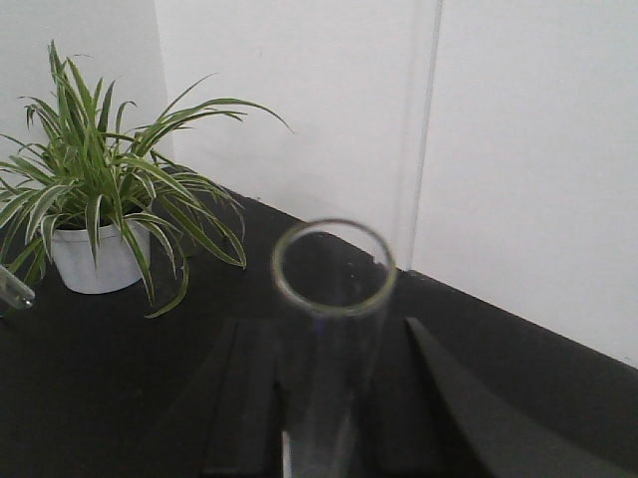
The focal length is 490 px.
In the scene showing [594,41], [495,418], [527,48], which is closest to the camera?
[495,418]

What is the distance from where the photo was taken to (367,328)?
9.0 centimetres

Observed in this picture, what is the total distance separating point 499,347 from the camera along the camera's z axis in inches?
27.95

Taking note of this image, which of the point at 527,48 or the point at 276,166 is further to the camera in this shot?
the point at 276,166

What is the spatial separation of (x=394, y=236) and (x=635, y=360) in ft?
1.31

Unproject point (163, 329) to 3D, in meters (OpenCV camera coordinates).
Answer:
(-0.229, 0.158, 0.729)

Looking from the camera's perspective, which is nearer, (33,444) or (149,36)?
(33,444)

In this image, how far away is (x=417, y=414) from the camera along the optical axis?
0.09 m

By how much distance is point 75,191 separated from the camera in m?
0.70

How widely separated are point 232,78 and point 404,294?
580mm

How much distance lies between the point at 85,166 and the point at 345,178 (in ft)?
1.44

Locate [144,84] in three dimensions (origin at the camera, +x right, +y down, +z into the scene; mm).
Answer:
(-417, -333, 1179)

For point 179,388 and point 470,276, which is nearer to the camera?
point 179,388

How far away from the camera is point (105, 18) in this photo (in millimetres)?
1062

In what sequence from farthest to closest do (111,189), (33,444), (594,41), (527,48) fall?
1. (111,189)
2. (527,48)
3. (594,41)
4. (33,444)

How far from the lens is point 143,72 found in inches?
45.96

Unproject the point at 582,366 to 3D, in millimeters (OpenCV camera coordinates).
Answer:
(362, 198, 679)

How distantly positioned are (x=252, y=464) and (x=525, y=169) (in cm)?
69.2

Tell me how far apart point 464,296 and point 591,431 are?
0.904 ft

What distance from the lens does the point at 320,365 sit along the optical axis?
9.3cm

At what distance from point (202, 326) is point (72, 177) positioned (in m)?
0.29

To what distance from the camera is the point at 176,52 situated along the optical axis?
1.14 m

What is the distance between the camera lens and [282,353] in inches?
3.80
